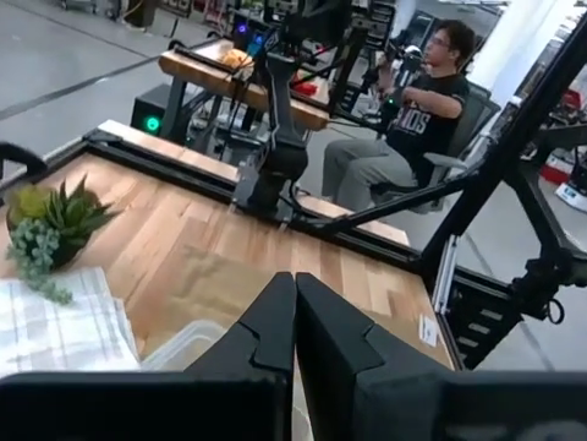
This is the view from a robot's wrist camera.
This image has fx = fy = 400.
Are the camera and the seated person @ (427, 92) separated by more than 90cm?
Yes
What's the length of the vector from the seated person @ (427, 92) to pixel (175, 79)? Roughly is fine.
127cm
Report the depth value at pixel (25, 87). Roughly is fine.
295cm
